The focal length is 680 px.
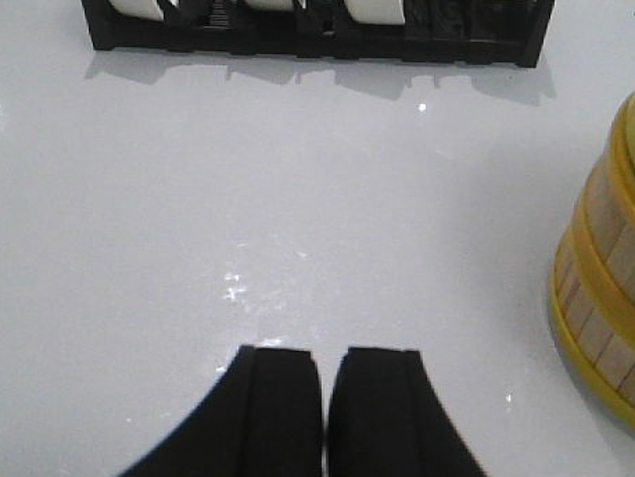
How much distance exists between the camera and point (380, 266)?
0.456 metres

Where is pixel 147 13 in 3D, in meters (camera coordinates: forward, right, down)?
(0.602, -0.149, -0.197)

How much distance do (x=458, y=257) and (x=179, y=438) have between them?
0.392 meters

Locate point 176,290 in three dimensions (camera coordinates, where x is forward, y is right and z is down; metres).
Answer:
(0.442, -0.091, 0.034)

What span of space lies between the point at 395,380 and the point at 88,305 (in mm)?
363

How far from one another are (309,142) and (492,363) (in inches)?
9.16

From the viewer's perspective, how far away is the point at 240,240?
472 millimetres

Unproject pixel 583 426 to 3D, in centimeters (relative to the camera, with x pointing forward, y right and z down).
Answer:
(37.9, 14.8, 10.5)

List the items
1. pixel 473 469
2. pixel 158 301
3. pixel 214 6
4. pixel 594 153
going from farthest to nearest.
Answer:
pixel 214 6
pixel 594 153
pixel 158 301
pixel 473 469

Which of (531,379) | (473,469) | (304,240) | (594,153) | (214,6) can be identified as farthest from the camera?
(214,6)

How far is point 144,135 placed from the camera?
21.54 inches

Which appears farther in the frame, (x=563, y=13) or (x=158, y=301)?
(x=563, y=13)

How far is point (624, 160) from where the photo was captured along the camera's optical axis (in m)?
0.334

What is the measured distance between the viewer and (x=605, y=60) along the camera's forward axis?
618 mm

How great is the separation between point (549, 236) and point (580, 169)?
0.260ft

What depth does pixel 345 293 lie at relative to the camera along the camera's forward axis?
0.441 metres

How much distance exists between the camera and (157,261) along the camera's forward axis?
0.458m

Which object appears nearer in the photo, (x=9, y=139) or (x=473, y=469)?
(x=473, y=469)

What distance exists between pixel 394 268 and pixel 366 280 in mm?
22

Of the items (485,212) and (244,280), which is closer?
(244,280)

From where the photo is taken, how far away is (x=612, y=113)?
56.8 cm

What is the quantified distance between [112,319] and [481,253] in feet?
0.809

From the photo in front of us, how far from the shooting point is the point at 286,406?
99 millimetres
